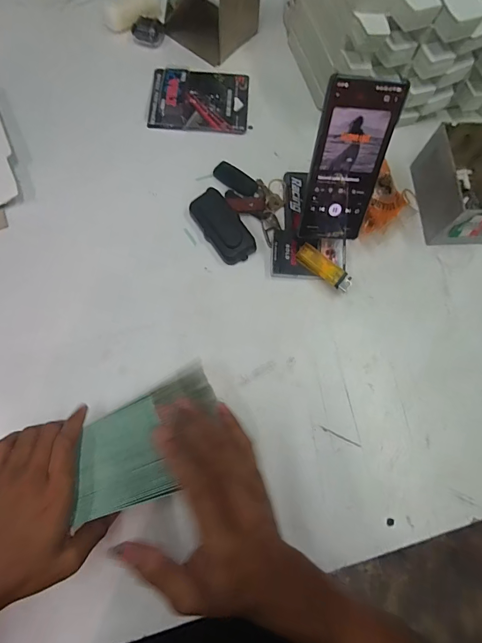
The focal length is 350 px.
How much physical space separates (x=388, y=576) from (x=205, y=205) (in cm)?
108.4

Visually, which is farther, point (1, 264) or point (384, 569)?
point (384, 569)

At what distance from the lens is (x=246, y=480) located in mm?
250

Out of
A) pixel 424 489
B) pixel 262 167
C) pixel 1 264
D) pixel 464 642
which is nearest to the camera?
pixel 424 489

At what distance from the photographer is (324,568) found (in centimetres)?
38.0

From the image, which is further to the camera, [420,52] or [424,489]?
[420,52]

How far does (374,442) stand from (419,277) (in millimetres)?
237

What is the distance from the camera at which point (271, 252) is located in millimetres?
487

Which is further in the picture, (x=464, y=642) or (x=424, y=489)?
(x=464, y=642)

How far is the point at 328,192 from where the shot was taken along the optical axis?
40.2 cm

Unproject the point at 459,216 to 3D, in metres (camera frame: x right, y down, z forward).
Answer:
(0.272, -0.131, 0.449)

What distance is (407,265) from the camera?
0.505m

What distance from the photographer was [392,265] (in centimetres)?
50.0

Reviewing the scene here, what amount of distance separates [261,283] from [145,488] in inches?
11.16

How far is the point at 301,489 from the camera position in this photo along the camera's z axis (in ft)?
1.343

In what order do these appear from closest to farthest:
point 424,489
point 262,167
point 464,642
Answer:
point 424,489
point 262,167
point 464,642

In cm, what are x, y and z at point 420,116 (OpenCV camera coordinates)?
(28.3, -32.3, 57.0)

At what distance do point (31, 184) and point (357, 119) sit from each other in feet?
1.449

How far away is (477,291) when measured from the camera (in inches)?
20.06

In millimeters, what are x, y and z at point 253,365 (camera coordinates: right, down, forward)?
(16, 56, 450)

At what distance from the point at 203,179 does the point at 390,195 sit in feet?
0.867

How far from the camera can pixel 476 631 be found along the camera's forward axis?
0.931m

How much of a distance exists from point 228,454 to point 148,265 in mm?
306
